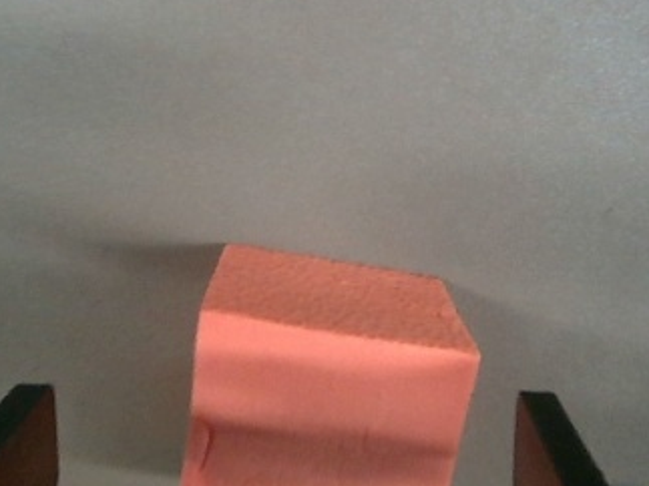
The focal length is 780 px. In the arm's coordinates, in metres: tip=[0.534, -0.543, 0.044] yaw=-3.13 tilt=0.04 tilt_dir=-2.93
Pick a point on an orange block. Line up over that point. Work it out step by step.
Orange block: at (320, 454)
Going straight down, the gripper lands at: (287, 435)
Offset right in the picture ≈ 0.006 m
Offset up in the picture ≈ 0.005 m (measured parallel to the ground, though from here the point appears below the landing spot)
Picture right, in the arm's axes = (cos(yaw), sin(yaw)) = (cos(-3.13), sin(-3.13)) = (-1.000, -0.012)
Picture up, in the arm's axes = (-sin(yaw), cos(yaw)) = (0.012, -1.000)
Move = offset right * picture right + offset up * picture up = 0.006 * (-1.000, -0.012) + 0.005 * (0.012, -1.000) = (-0.006, -0.005) m
Goal = tip + move = (0.534, -0.543) + (-0.006, -0.005) = (0.528, -0.548) m
Distance to move = sqrt((-0.006)^2 + (-0.005)^2) = 0.008 m
Lined up to begin with (within 0.02 m)? 0.008 < 0.02, so yes
